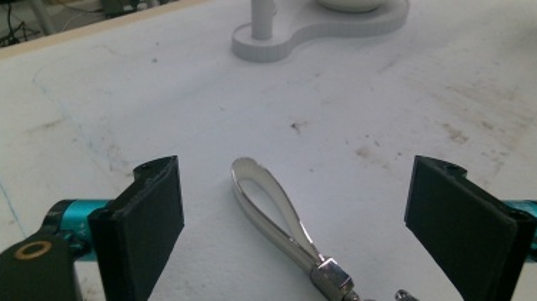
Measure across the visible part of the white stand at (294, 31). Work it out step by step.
Physical size ≈ 16.6 cm
Edges: (234, 31), (389, 31)
Size in pixels = 389 - 234 = 155 px
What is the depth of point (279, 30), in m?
0.305
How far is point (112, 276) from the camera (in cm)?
7.0
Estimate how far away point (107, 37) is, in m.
0.318
